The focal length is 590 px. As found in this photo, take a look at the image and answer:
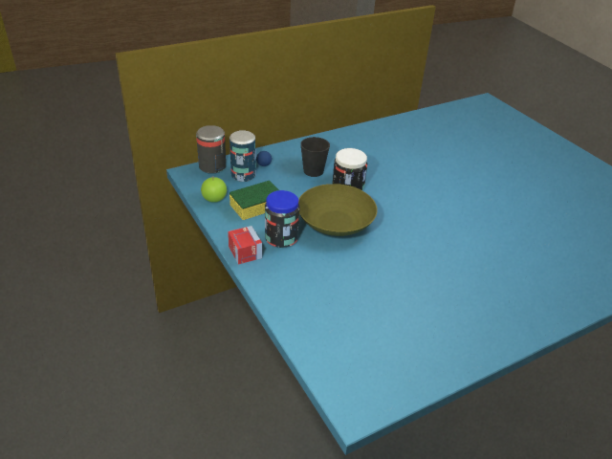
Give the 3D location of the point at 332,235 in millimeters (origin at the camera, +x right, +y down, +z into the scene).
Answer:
(61, 14, 1370)

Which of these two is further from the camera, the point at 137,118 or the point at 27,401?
the point at 27,401

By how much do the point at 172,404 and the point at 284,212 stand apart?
42.85 inches

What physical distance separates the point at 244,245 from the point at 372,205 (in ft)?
1.134

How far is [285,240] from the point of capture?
1.340 metres

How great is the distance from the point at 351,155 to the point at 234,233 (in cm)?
39.1

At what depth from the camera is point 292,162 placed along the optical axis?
5.408 ft

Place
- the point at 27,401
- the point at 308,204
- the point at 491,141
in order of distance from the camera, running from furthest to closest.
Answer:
the point at 27,401 > the point at 491,141 > the point at 308,204

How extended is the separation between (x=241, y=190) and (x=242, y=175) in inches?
3.76

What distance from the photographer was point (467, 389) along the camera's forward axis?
3.562 feet

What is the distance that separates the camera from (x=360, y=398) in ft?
3.436

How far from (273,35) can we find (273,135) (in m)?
0.372

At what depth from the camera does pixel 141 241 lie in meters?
2.733

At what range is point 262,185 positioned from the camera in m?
1.483

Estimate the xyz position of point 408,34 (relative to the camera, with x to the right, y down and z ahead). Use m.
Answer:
(0.384, -0.728, 2.197)

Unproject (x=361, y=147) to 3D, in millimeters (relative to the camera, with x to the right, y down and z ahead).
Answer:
(164, -240, 1726)

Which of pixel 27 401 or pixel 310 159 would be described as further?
pixel 27 401

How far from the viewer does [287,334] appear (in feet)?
3.793

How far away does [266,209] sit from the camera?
1.313 metres

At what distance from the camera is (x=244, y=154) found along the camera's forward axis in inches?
59.22

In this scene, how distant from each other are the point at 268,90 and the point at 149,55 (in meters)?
0.437

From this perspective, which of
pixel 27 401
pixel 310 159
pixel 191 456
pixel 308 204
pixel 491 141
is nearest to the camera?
pixel 308 204

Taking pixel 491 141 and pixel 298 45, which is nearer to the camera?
pixel 491 141
